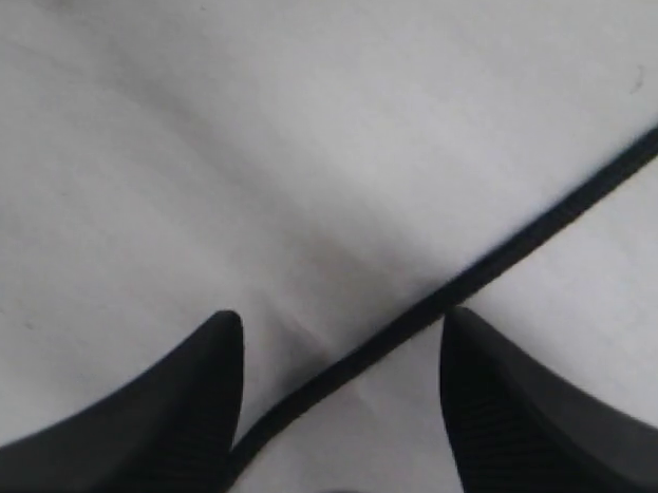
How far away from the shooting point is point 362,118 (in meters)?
0.153

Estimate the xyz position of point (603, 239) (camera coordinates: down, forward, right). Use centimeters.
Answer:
(-0.2, 14.7, 7.6)

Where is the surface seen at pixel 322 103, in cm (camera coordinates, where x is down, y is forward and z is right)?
(-4.3, 15.4, -0.2)

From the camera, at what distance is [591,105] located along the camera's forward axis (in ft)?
0.477

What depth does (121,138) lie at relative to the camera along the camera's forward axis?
0.160 m

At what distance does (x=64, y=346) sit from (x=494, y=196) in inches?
5.48

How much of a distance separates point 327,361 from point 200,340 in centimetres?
6.5

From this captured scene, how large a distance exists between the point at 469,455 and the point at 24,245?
14.4 centimetres

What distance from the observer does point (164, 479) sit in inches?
2.72

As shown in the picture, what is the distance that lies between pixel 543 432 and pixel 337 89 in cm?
11.2

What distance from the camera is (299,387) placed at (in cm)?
15.9

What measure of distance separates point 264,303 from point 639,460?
0.368 feet

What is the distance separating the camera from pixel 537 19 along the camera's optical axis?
5.75 inches

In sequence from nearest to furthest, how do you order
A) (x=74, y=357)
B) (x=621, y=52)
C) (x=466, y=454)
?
(x=466, y=454), (x=621, y=52), (x=74, y=357)

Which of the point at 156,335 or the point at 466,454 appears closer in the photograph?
the point at 466,454

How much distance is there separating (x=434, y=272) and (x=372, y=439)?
0.173 feet

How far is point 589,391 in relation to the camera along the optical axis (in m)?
0.149

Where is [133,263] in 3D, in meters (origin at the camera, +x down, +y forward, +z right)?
(0.005, 0.162, -0.061)

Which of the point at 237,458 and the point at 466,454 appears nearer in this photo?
the point at 466,454

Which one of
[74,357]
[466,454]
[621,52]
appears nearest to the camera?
[466,454]

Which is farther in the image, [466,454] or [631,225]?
[631,225]

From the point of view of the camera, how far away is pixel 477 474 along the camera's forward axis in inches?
3.80

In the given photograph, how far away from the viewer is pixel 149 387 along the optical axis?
0.081 metres
